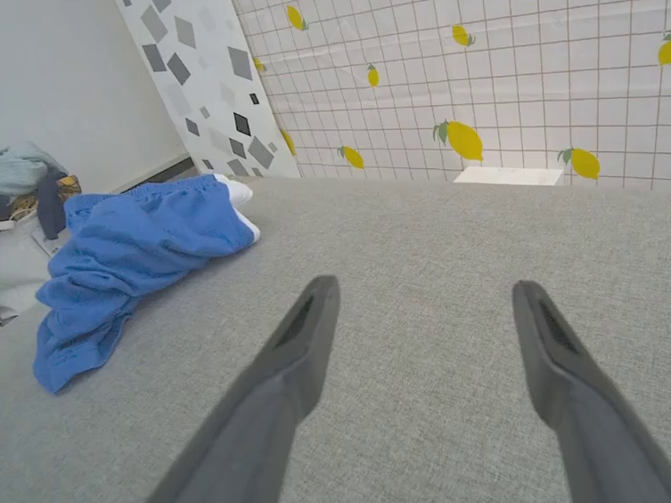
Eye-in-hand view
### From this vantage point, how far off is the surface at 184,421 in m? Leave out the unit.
0.258

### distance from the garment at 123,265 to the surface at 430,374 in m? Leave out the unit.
0.251

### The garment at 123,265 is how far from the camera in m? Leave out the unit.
0.357

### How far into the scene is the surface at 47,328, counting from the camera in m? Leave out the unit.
0.343

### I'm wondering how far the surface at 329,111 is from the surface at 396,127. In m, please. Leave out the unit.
0.202

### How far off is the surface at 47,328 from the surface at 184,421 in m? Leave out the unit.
0.152

